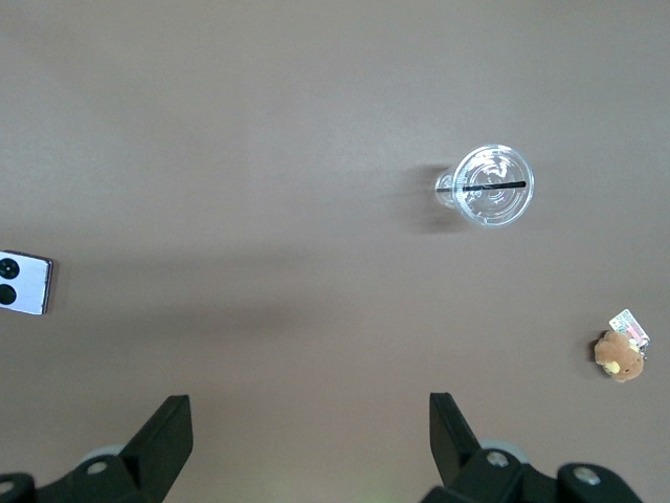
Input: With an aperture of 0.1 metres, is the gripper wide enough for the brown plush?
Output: yes
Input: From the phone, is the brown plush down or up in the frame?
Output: down
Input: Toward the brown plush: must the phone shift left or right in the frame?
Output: right
